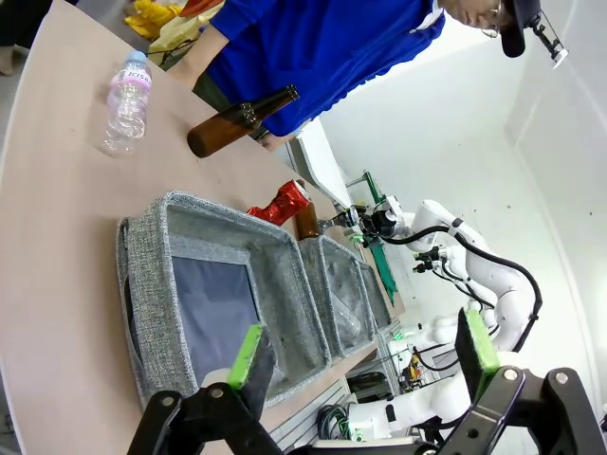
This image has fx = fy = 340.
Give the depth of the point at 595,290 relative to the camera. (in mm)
approximately 2360 millimetres

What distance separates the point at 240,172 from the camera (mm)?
approximately 670 millimetres

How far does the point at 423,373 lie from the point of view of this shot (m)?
approximately 2.430 metres

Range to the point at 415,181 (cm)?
approximately 368.2 centimetres

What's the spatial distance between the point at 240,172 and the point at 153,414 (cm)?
approximately 61.8 centimetres

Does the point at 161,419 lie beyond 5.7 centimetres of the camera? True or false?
true

